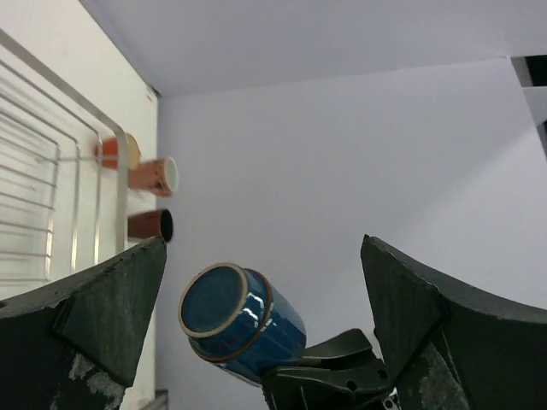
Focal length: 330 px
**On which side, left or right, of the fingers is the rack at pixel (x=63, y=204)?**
left

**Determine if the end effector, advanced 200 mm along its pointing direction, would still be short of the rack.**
yes

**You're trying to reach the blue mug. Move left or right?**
left

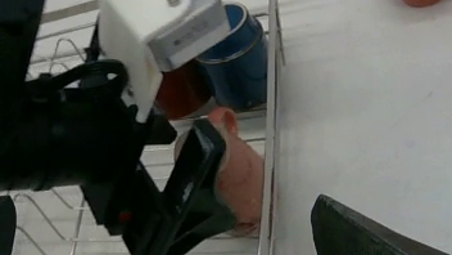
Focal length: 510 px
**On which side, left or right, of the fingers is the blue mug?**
right

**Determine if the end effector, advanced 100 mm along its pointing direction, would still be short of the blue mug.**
yes

